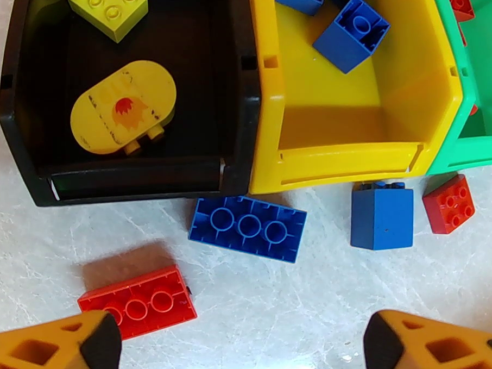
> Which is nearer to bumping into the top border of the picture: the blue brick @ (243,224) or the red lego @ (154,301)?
the blue brick
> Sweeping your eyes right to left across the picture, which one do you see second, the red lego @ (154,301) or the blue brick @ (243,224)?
the red lego
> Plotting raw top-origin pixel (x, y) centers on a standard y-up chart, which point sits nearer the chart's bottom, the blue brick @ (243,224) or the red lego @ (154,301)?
the blue brick
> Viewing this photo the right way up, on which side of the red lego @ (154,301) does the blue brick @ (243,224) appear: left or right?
right
